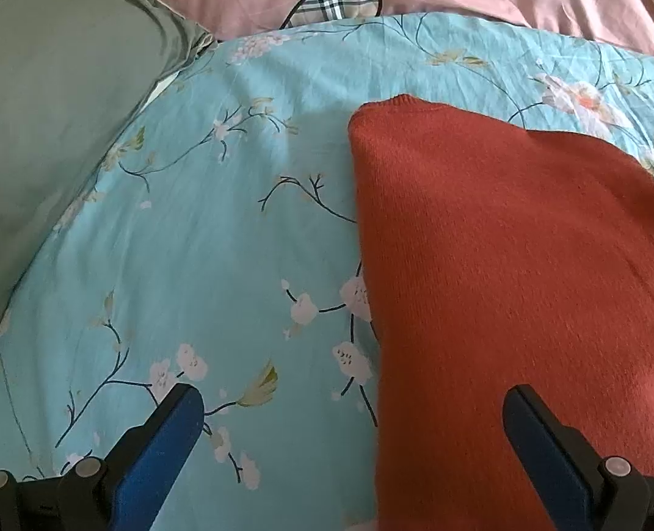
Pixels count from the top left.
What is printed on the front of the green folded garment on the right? It's rust-red, not green, and no print is visible.
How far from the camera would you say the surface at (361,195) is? That's 0.224m.
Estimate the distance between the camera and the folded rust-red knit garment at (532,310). Around 0.159m.
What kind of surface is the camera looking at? It is looking at a soft fabric surface, which seems to be a bed.
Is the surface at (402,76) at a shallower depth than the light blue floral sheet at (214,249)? no
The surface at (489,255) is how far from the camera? 0.179m or so.
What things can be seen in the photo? Floral sheet, rust-red cloth, grey-green fabric, pink fabric, a bit of plaid fabric, gripper jaws
